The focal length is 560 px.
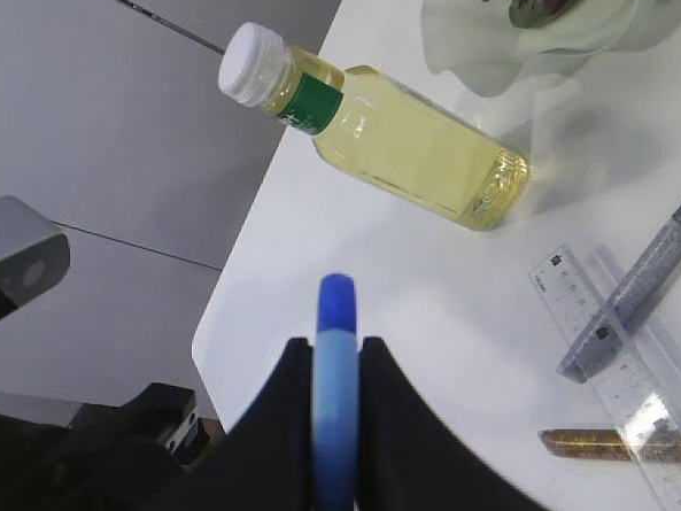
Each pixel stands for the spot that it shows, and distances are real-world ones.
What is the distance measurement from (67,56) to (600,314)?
84.0 centimetres

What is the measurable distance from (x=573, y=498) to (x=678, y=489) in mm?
60

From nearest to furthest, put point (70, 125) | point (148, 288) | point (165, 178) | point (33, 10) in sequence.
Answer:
1. point (33, 10)
2. point (70, 125)
3. point (165, 178)
4. point (148, 288)

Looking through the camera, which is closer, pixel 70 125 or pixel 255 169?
pixel 70 125

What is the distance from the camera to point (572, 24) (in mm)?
385

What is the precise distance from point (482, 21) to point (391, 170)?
172mm

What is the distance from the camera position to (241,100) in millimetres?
297

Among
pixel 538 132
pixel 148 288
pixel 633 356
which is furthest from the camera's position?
pixel 148 288

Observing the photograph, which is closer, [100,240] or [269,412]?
[269,412]

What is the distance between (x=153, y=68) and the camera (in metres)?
0.893

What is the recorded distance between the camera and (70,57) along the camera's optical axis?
846mm

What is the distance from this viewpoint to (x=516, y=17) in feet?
1.373

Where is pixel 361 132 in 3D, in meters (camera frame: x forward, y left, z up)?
(0.320, -0.012, 0.070)

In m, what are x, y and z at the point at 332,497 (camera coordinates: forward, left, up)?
(0.085, 0.001, -0.036)

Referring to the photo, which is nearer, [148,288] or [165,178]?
[165,178]

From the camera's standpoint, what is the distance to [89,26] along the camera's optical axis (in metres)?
0.831

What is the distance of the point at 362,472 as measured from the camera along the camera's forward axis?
0.291 feet

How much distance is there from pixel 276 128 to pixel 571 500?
0.836 m

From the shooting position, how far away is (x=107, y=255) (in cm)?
104.4

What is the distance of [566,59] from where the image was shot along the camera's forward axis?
0.341 m

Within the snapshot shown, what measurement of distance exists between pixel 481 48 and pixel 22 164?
794mm

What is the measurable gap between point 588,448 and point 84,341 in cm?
105.3

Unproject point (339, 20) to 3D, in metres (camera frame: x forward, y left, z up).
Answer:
(0.699, 0.001, 0.295)
